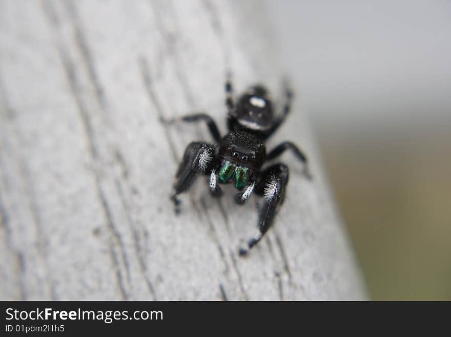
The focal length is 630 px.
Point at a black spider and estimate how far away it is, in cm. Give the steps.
Position in the image: (242, 155)
Edges: (239, 252), (250, 87)
Apparent span = sqrt((250 - 239)**2 + (252 - 87)**2) = 165 px
True span ~ 1.4 cm
Distance from the camera = focal length * true span / apparent span = 630 * 1.4 / 165 = 5.3 cm
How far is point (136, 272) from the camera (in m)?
0.045
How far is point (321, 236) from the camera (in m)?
0.048
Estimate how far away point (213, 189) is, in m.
0.050
